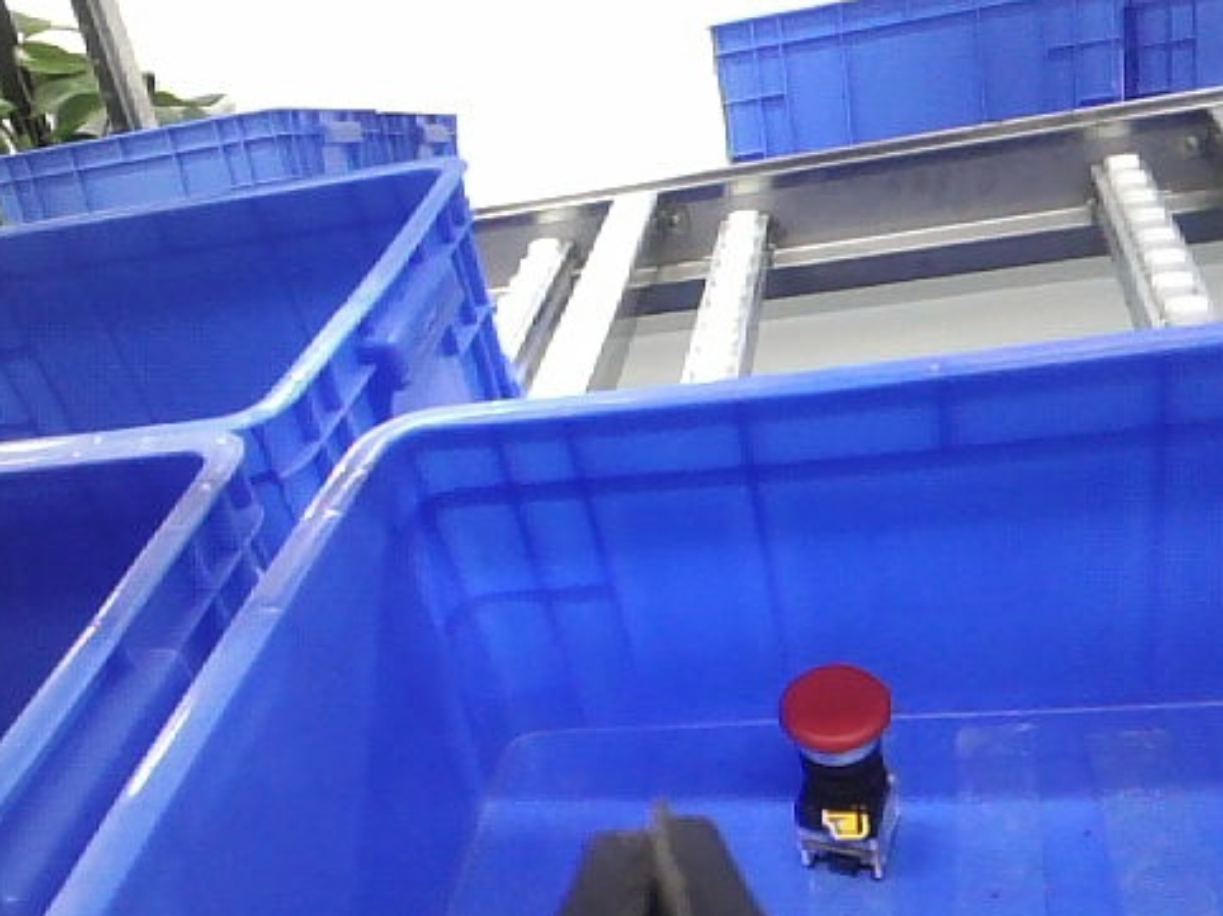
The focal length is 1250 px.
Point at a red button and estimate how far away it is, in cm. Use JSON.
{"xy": [836, 706], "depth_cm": 42.9}
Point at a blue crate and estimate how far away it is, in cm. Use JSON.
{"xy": [211, 156], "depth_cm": 151.7}
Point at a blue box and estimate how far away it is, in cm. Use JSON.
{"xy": [31, 600], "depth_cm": 55.6}
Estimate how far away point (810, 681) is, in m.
0.44
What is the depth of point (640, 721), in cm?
54.3
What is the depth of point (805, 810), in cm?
45.4
